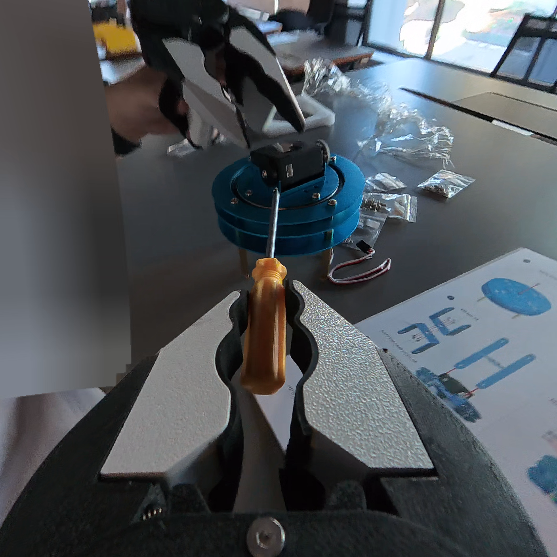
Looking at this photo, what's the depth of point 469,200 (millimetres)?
Its depth is about 374 millimetres.

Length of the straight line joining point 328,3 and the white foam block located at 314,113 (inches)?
That's roughly 205.4 inches.

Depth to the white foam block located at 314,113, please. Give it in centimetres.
Estimated at 56.2 centimetres.

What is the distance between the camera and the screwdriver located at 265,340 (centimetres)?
I'd say 12.2 centimetres.

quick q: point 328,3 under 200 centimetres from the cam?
no

